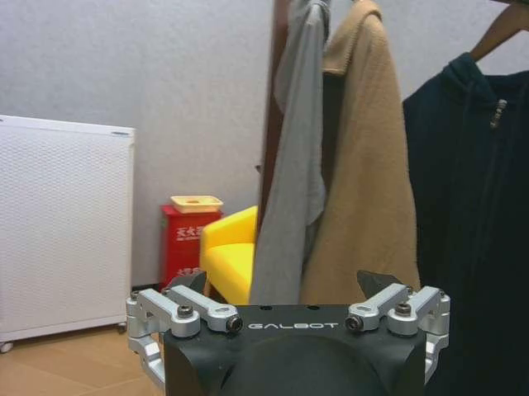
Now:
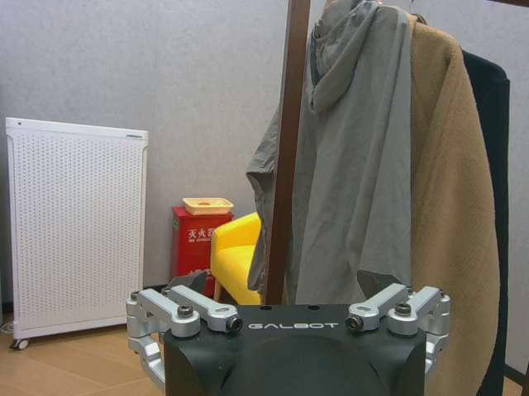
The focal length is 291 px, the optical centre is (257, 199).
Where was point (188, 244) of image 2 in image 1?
[177, 243]
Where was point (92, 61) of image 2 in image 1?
[77, 56]
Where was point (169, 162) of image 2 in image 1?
[157, 160]
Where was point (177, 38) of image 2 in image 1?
[164, 33]
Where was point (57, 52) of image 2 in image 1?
[39, 46]
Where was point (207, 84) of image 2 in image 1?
[195, 81]
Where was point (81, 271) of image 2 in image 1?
[67, 271]
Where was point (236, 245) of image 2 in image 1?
[226, 243]
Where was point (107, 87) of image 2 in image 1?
[92, 84]
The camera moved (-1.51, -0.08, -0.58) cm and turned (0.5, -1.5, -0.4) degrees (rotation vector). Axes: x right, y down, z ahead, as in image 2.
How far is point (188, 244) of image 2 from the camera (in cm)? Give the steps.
Match in image 1: (177, 243)
Lens distortion: small
Without the rotation = (177, 243) rotated by (-0.5, 1.5, 0.4) degrees = (185, 245)
Shift in x = 185 - 188 = -3 px, too small to triangulate
Depth ≈ 139.0 cm
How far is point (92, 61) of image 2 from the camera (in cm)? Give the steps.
Match in image 1: (77, 56)
Lens distortion: small
Without the rotation = (77, 56) rotated by (-0.5, 1.5, 0.4) degrees = (89, 60)
Shift in x = 89 - 92 = -3 px, too small to triangulate
Depth ≈ 123.5 cm
